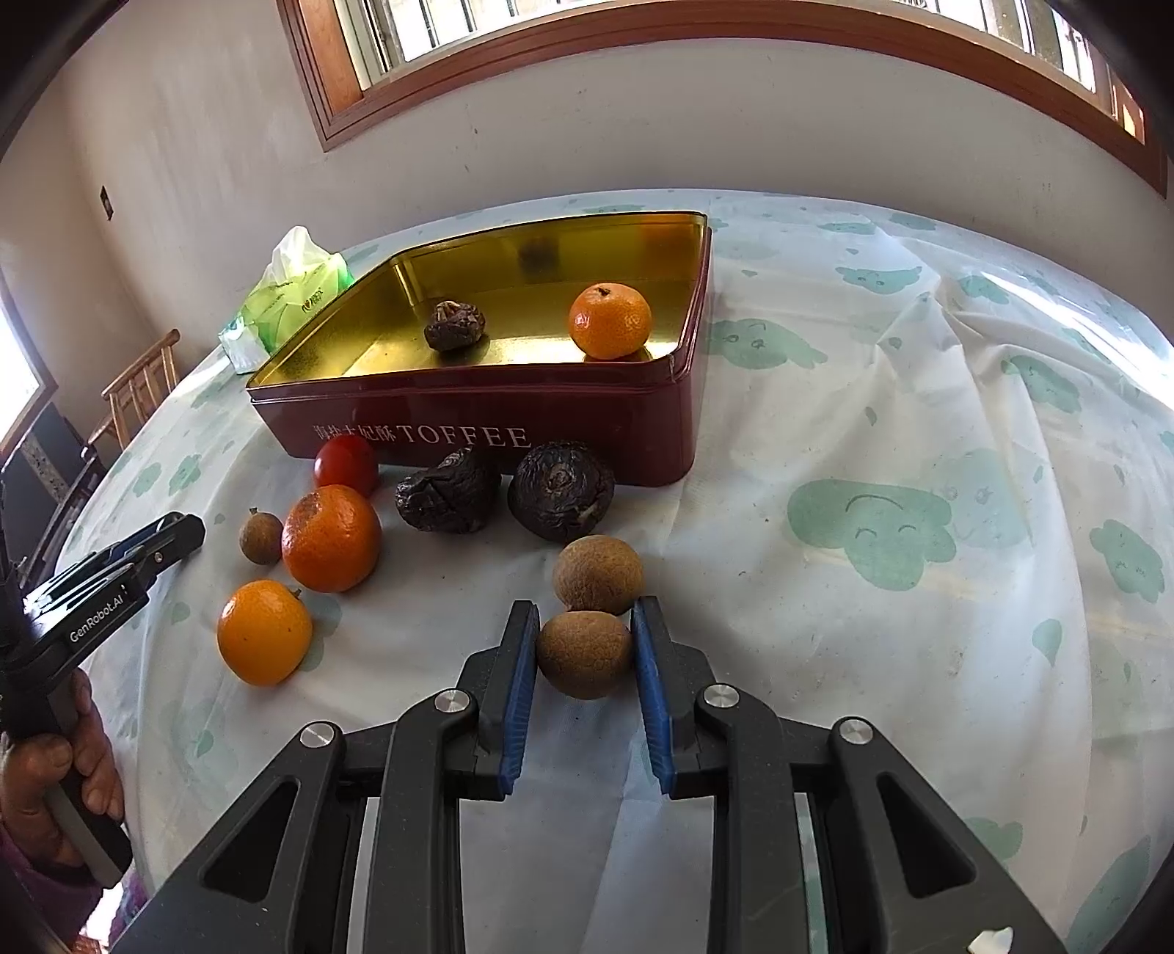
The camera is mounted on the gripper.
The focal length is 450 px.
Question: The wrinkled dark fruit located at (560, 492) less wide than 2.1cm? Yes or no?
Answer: No

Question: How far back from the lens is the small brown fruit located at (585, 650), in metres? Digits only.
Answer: 0.105

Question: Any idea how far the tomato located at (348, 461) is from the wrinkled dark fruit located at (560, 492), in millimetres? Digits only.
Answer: 99

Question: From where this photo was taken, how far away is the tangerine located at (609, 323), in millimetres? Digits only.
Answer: 196

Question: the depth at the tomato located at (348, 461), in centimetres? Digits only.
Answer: 17.2

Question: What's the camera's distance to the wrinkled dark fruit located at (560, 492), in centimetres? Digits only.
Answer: 13.9

